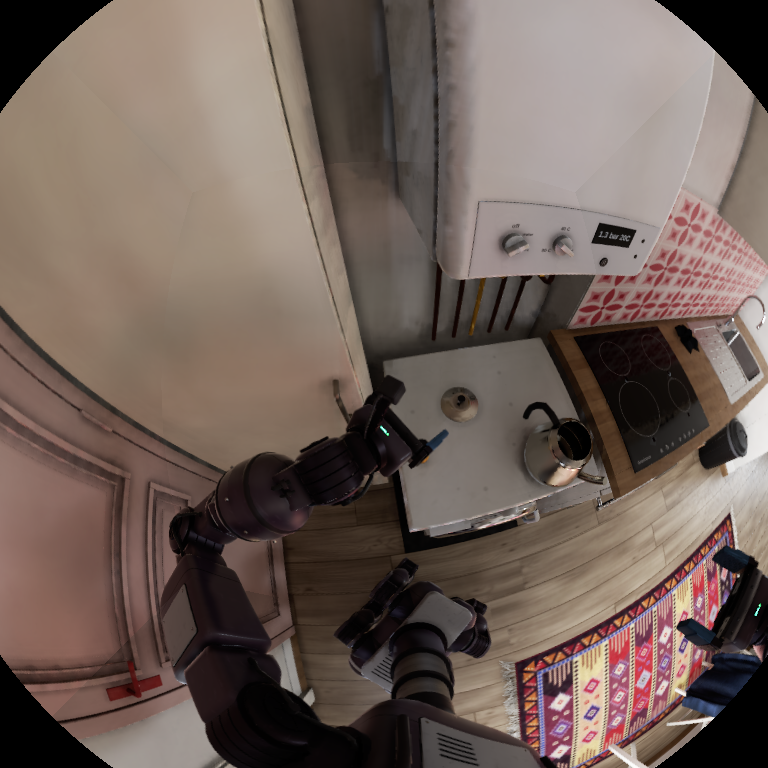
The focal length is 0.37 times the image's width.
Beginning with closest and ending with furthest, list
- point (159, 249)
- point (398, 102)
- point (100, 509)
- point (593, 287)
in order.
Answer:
point (159, 249)
point (398, 102)
point (100, 509)
point (593, 287)

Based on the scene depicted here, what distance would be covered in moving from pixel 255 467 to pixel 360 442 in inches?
5.60

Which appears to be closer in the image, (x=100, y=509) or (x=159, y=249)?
(x=159, y=249)

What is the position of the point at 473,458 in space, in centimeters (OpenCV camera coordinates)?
(24.7, 20.6, 73.7)

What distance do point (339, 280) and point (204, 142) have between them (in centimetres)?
37.5

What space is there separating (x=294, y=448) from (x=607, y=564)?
6.240 ft

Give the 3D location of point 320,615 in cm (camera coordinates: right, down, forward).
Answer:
(-34.8, 126.7, 116.1)

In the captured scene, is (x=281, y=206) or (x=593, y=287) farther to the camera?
(x=593, y=287)

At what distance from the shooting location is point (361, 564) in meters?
1.31

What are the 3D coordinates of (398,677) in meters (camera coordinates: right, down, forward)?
(0.034, 0.679, 0.401)

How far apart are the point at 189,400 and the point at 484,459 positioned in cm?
75.9

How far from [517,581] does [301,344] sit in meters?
1.61

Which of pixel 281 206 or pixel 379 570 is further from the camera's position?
pixel 379 570

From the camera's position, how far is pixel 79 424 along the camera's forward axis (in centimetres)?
38.1

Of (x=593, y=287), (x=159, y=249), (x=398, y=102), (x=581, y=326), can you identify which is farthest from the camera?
(x=581, y=326)

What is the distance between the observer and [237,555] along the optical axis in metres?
0.92

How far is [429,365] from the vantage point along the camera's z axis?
90.3 cm

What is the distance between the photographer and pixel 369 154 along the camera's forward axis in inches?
19.14

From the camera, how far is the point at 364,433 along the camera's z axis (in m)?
0.34

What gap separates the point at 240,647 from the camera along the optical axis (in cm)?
20.5

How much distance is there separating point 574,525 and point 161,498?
1985 millimetres

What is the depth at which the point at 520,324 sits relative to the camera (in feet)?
3.57

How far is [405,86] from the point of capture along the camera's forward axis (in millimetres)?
277
